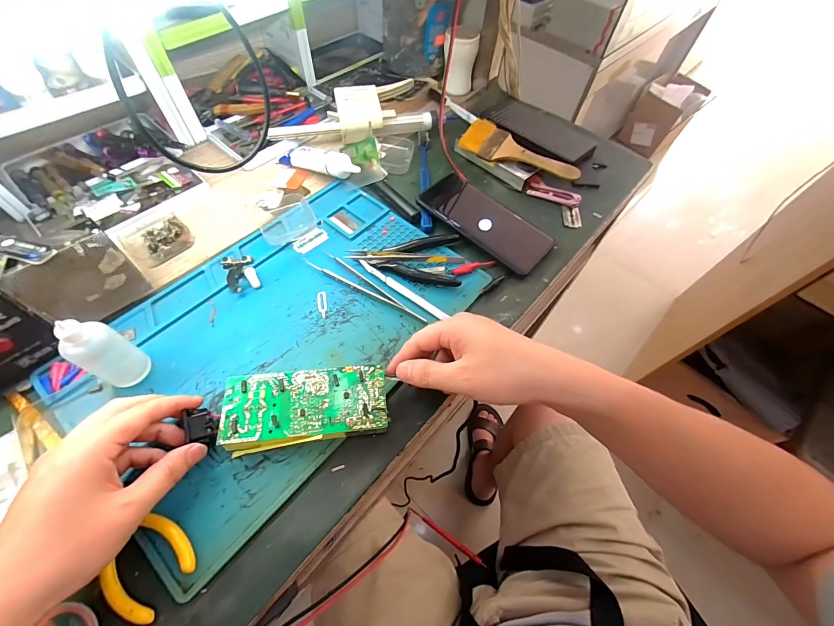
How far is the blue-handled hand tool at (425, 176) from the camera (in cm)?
48.1
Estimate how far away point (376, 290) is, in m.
0.38
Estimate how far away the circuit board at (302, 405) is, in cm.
30.4
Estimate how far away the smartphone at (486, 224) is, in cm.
43.6
